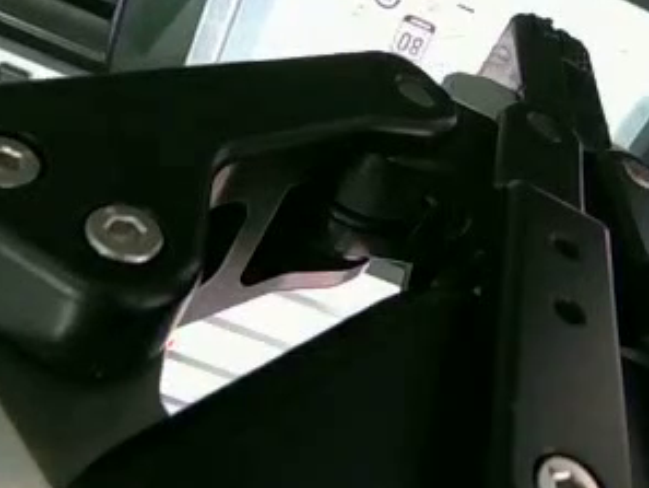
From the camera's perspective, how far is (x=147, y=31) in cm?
28.4

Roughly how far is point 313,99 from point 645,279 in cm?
4.5

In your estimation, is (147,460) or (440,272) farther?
(440,272)

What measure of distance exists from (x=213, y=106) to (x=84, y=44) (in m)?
0.153

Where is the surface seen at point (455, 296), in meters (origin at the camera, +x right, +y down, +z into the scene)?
(0.014, 0.006, 0.092)

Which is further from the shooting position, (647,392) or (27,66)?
(27,66)

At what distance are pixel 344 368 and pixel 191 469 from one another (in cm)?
1.7

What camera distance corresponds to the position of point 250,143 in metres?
0.095

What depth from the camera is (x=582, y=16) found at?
0.673 ft

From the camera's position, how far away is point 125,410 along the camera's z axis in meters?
0.077

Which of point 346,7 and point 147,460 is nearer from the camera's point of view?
point 147,460

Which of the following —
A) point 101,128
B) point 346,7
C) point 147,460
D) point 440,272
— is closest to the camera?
point 147,460

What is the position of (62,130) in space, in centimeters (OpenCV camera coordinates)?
(-2.4, -1.1, 8.6)

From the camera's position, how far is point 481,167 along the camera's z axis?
11.2cm

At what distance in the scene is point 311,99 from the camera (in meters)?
0.104

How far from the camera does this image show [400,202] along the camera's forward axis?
114mm

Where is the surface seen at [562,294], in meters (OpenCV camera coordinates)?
(0.023, 0.005, 0.082)

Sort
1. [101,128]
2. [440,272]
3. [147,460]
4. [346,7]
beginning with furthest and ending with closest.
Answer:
[346,7] → [440,272] → [101,128] → [147,460]

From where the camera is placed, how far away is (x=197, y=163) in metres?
0.089

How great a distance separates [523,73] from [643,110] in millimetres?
100

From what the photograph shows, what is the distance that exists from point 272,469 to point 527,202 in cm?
4.1

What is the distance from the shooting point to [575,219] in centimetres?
9.4

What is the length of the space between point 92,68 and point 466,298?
0.571 feet
